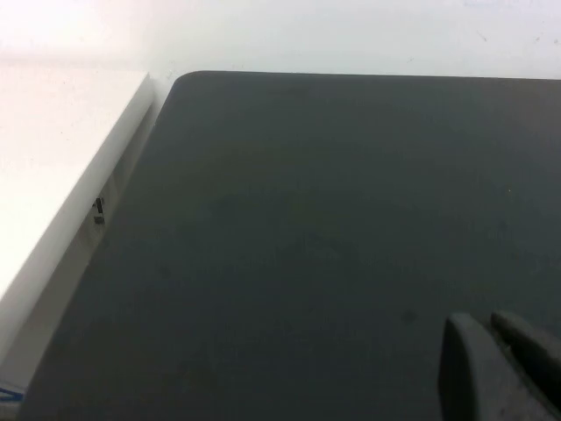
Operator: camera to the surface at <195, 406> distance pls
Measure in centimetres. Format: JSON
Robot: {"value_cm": 27.1}
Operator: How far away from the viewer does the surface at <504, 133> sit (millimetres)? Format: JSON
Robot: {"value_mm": 466}
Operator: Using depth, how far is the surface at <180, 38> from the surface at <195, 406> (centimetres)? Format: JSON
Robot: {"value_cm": 41.3}
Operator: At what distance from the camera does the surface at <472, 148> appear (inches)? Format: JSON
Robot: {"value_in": 17.7}
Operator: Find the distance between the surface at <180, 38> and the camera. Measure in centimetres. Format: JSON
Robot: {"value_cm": 56.2}
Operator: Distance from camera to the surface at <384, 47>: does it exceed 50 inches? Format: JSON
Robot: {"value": false}
